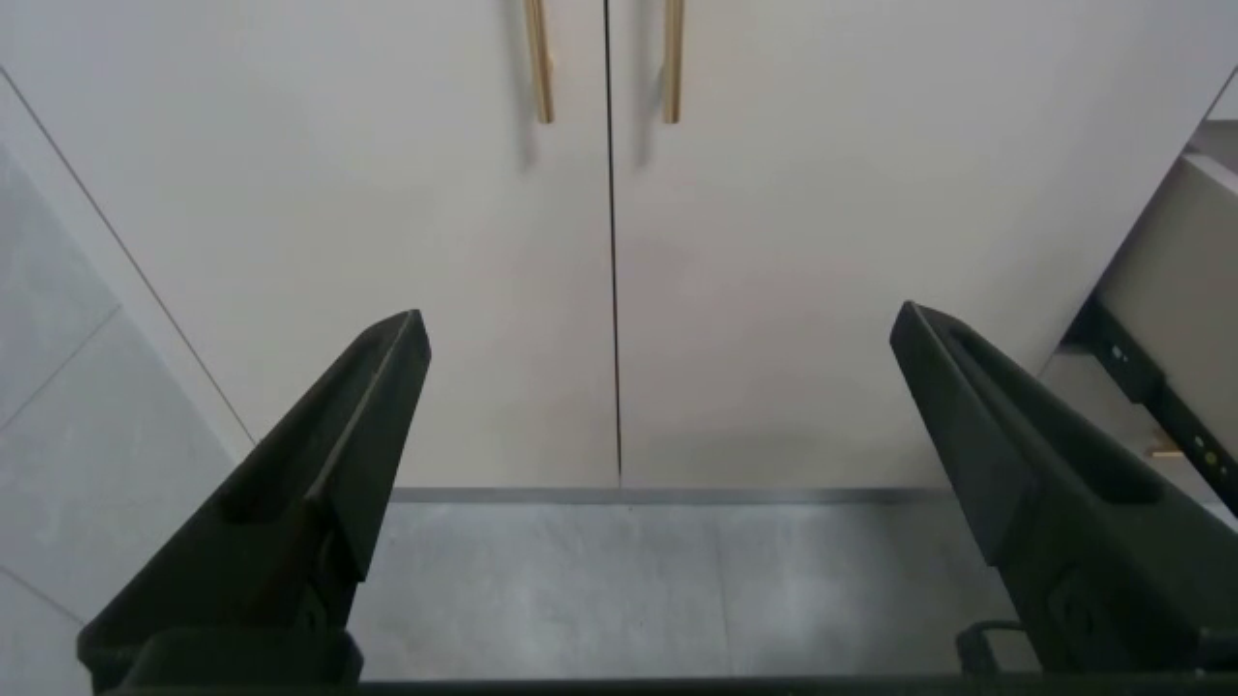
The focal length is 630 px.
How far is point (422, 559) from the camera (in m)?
0.697
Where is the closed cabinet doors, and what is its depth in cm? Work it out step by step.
Pixel: (774, 250)
Endpoints: (618, 244), (1119, 244)
Span in the image = 1119 - 618 = 501 px
True span ~ 35.6 cm
Depth = focal length * true span / span in the image = 630 * 35.6 / 501 = 44.8 cm
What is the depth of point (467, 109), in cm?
36.4
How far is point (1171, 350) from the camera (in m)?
0.460
